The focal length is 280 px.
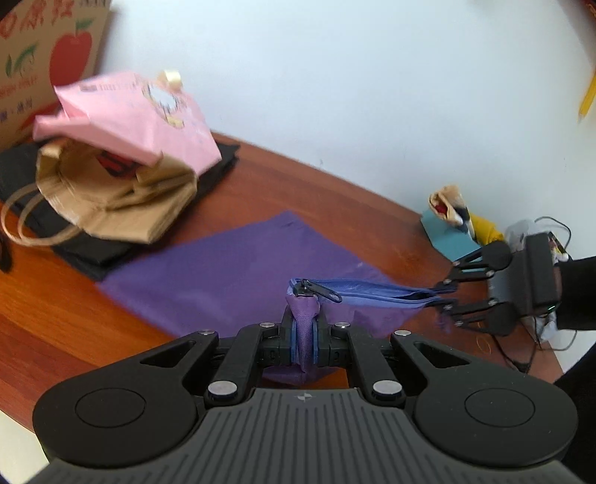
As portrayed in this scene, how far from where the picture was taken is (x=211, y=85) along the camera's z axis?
56.8 centimetres

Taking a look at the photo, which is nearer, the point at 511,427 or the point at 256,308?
the point at 511,427

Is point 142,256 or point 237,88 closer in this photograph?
point 142,256

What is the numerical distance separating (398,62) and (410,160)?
0.266m

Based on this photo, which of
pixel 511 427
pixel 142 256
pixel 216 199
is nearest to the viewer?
pixel 511 427

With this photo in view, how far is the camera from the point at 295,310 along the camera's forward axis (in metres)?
0.124

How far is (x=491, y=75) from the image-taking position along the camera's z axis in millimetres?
535

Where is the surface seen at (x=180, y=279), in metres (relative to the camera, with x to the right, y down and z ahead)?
(-0.135, 0.041, 0.281)

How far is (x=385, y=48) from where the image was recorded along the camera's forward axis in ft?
1.730

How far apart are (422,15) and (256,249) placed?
0.650 m

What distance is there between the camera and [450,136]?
0.656 metres

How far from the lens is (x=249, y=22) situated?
484 millimetres

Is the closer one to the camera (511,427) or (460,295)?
(511,427)

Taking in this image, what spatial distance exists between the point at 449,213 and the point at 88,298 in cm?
62.9

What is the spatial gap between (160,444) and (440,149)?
2.637ft

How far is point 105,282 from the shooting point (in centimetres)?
22.2

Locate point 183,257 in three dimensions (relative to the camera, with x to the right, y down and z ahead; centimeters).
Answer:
(-14.3, 1.9, 30.6)

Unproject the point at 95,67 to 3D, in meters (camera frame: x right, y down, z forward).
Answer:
(-0.557, -0.459, 0.471)

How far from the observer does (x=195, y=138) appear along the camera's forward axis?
365 millimetres

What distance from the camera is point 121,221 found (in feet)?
0.855

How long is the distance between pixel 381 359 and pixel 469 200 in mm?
868

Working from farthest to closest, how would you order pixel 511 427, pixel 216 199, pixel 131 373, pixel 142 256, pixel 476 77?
pixel 476 77
pixel 216 199
pixel 142 256
pixel 131 373
pixel 511 427

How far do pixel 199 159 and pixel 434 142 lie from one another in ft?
1.967
